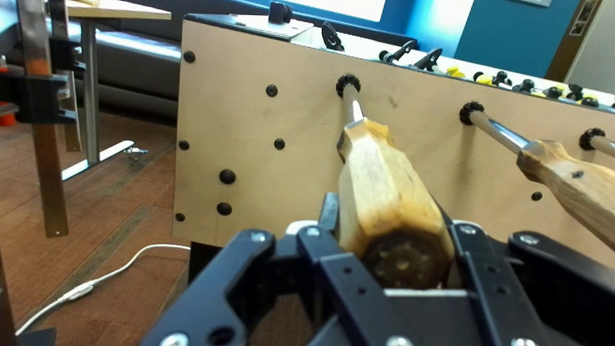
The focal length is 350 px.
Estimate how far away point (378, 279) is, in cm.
10.9
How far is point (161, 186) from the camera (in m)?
1.820
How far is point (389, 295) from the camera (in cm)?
9.3
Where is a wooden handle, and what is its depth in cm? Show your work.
Location: (579, 180)
Edges: (562, 206), (596, 165)
Apparent size = sqrt((596 - 562)^2 + (206 - 165)^2) = 53 px
Physical size: about 3.3 cm
Depth = focal length * physical size / apparent size = 350 * 3.3 / 53 = 21.8 cm
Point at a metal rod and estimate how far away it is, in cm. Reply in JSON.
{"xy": [511, 140], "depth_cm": 31.5}
